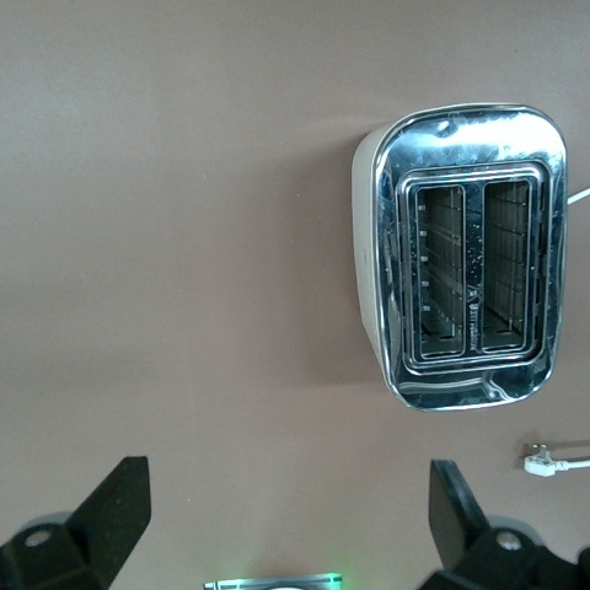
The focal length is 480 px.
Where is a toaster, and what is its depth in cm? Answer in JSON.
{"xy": [470, 288], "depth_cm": 38.7}
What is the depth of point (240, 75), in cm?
48.9
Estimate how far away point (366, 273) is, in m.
0.437
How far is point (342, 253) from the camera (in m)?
0.545
